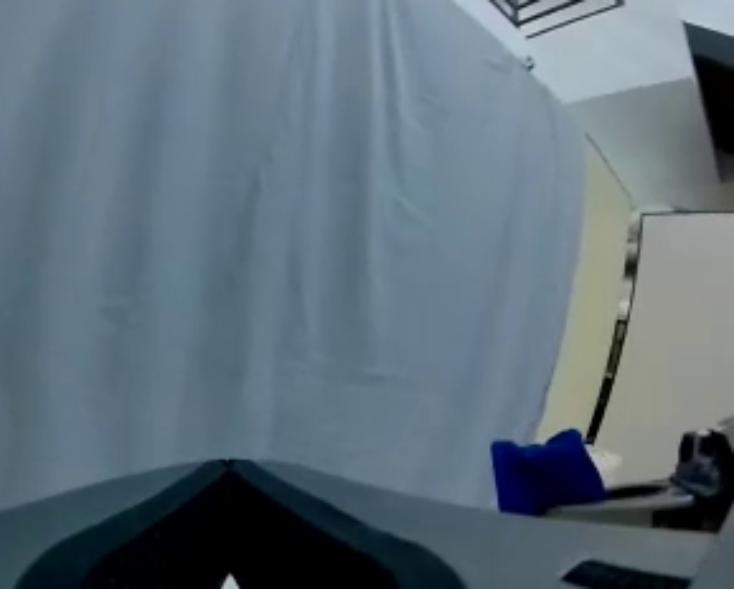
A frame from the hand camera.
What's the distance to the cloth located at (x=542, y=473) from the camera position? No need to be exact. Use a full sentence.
The distance between the lens and the cloth located at (x=542, y=473) is 27 cm.
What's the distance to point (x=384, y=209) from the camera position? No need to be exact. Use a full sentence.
The distance between the lens and point (x=384, y=209) is 73 cm.
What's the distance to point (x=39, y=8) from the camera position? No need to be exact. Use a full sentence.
The distance between the lens and point (x=39, y=8) is 33 cm.
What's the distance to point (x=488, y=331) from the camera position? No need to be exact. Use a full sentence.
The distance between the lens and point (x=488, y=331) is 99 cm.
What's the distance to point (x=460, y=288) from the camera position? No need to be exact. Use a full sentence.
The distance between the lens and point (x=460, y=288) is 89 cm.
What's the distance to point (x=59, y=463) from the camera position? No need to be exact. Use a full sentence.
The distance between the lens and point (x=59, y=463) is 42 cm.
